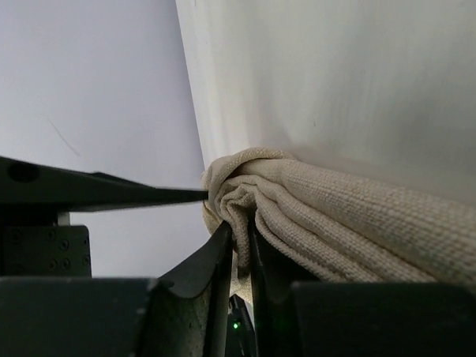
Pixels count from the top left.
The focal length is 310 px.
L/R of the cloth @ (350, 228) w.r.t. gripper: Right.
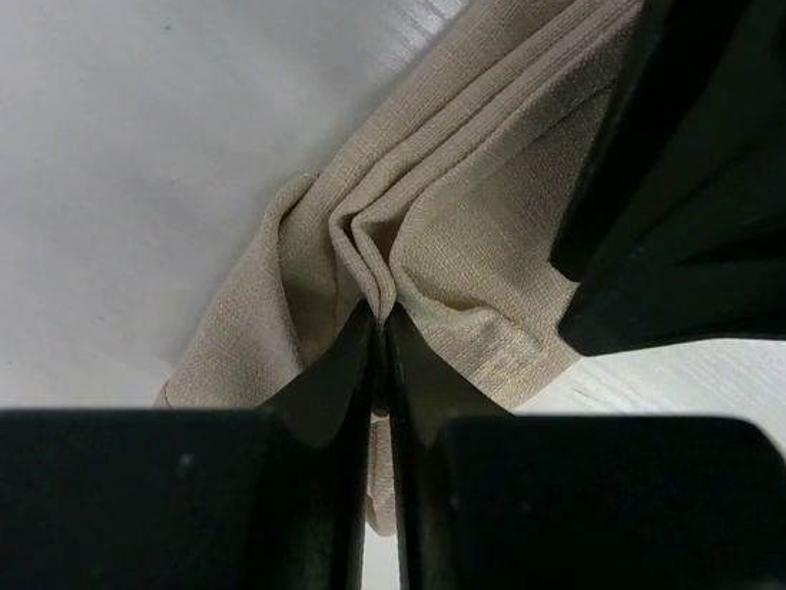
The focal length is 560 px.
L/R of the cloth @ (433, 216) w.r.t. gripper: Right.
